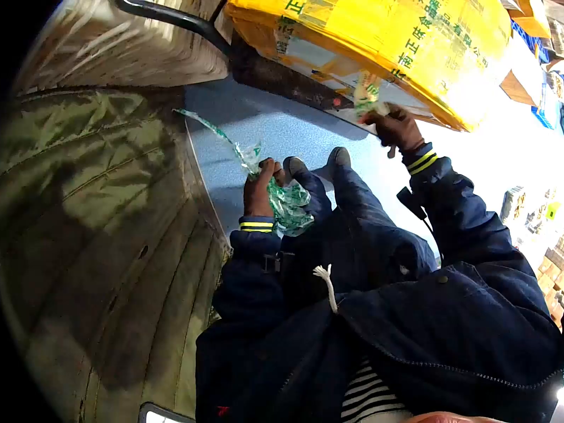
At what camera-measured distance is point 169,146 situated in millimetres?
939

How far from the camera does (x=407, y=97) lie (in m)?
0.339

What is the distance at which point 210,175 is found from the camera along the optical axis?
119.0 cm

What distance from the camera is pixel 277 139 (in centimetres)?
110.9

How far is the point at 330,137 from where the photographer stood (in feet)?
3.662

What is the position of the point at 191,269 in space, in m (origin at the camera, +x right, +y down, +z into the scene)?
(-0.406, 0.249, 0.878)

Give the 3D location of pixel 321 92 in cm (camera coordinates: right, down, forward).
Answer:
(15.5, -51.6, 82.8)

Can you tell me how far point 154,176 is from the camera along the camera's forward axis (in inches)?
32.13

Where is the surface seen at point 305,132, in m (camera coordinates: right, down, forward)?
(0.114, -0.422, 1.096)

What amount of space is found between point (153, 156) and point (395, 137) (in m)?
0.885

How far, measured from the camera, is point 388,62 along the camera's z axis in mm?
256

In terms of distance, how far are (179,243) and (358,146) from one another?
1.050m

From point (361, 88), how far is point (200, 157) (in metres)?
1.012

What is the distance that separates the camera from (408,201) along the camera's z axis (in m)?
0.357

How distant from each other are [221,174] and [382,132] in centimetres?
101.2

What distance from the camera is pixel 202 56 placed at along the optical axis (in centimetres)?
51.9

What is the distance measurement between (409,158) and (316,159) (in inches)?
34.46
